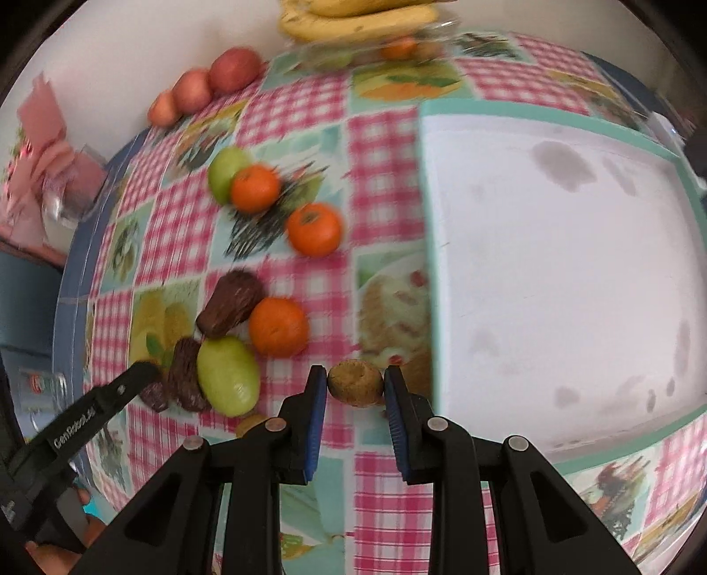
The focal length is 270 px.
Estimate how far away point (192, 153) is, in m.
0.249
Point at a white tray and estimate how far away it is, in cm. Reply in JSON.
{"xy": [568, 262], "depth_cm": 12.7}
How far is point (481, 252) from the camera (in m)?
0.144
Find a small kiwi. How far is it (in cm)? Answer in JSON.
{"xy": [354, 382], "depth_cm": 11.7}
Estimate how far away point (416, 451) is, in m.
0.066
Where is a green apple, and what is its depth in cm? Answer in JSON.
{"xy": [232, 158], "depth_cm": 18.1}
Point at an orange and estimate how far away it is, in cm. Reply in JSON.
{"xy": [278, 326], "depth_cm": 14.1}
